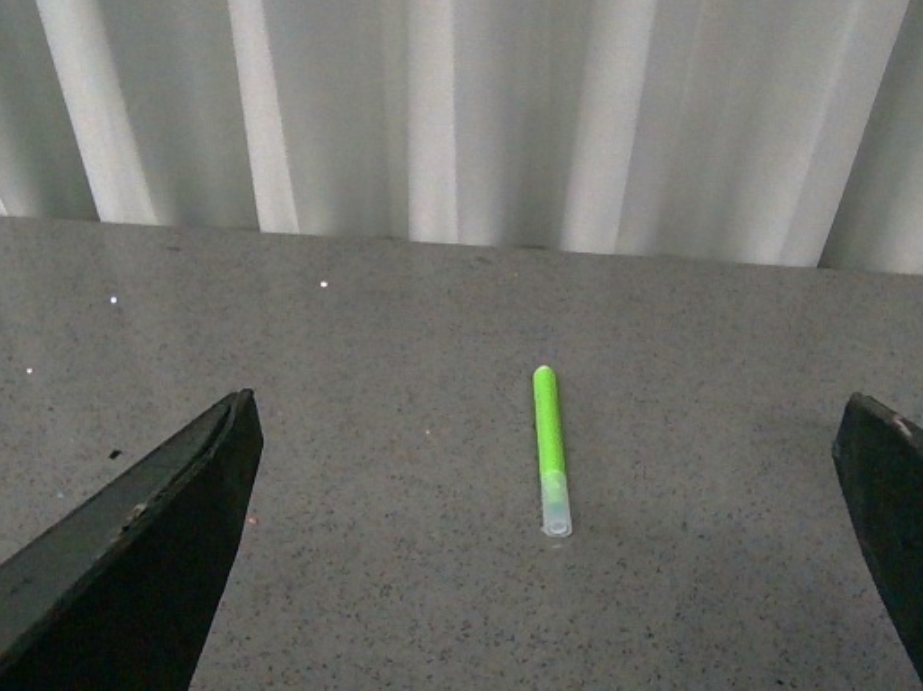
(1) relative position of the green pen wrt fingertips in gripper coords
Spell it out.
Solution: right by one inch / down by ten inches / forward by ten inches
